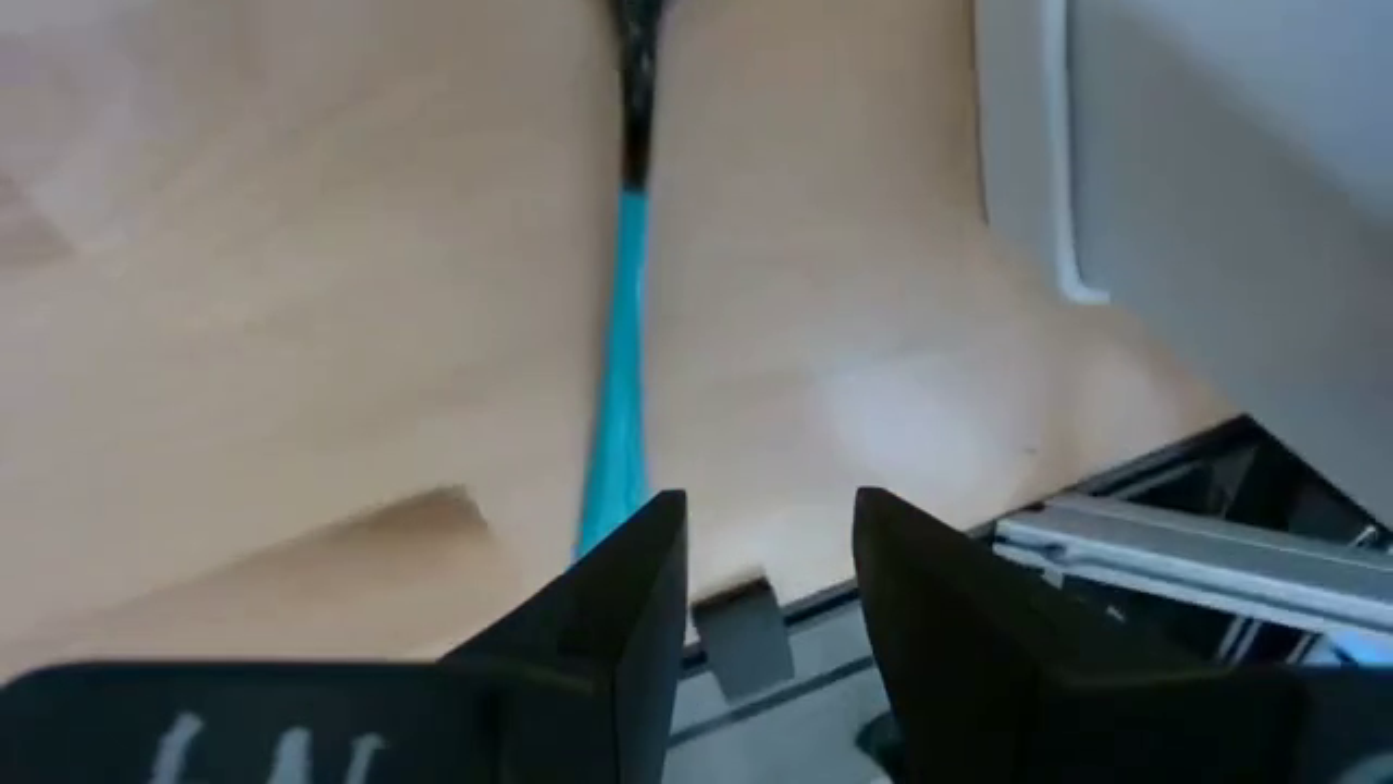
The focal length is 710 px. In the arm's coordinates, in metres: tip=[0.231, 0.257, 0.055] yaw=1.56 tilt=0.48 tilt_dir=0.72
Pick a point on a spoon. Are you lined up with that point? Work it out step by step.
Spoon: pixel (617, 347)
Spot straight below the gripper: (664, 323)
Error right in the picture ≈ -0.011 m
Error up in the picture ≈ -0.002 m
Picture right, in the arm's axes = (cos(yaw), sin(yaw)) = (cos(1.56), sin(1.56)) = (0.011, 1.000)
Picture up, in the arm's axes = (-sin(yaw), cos(yaw)) = (-1.000, 0.011)
Move = error right × picture right + error up × picture up = -0.011 × (0.011, 1.000) + (-0.002) × (-1.000, 0.011) = (0.002, -0.011) m
Target = tip + move = (0.231, 0.257) + (0.002, -0.011) = (0.233, 0.246) m
Length of the move = √(0.002² + (-0.011)²) = 0.011 m
Lined up (within 0.02 m)? 0.011 < 0.02, so yes
